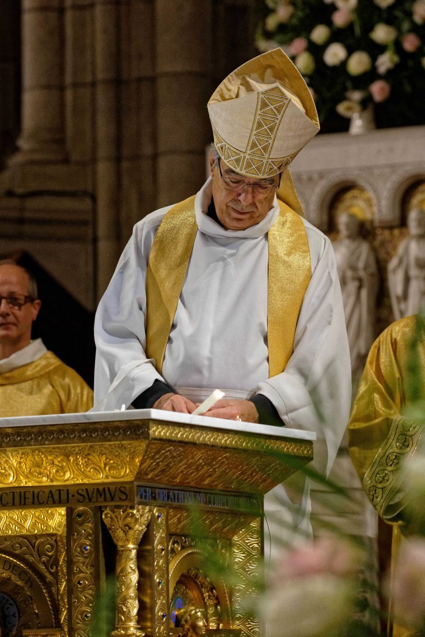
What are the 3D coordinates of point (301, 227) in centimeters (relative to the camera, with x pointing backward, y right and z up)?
(-669, 27, 28)

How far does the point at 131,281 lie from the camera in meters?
6.52

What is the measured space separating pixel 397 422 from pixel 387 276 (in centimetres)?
463

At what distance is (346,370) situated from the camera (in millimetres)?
6226

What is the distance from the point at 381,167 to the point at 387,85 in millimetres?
546

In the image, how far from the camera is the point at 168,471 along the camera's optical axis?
15.6 ft

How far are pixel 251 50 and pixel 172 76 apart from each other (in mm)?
648

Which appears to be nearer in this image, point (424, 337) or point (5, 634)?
point (5, 634)

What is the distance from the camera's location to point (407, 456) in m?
6.26

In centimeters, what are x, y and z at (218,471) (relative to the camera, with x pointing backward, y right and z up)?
(-502, 1, -35)

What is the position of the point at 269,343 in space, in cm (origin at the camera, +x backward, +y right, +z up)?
(-622, 16, -7)

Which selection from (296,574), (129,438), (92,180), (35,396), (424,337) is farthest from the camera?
(92,180)

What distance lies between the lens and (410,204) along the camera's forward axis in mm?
11088

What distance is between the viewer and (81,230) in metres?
14.1

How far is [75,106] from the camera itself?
1439 centimetres

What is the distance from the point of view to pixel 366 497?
6581 millimetres

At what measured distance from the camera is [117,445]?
4564 millimetres

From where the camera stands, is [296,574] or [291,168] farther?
[291,168]

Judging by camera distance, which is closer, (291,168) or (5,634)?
(5,634)

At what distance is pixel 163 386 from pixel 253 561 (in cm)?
79

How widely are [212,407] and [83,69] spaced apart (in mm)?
9084

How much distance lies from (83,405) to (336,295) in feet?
9.77

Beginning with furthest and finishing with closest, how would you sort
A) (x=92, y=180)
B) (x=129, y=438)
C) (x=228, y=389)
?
1. (x=92, y=180)
2. (x=228, y=389)
3. (x=129, y=438)
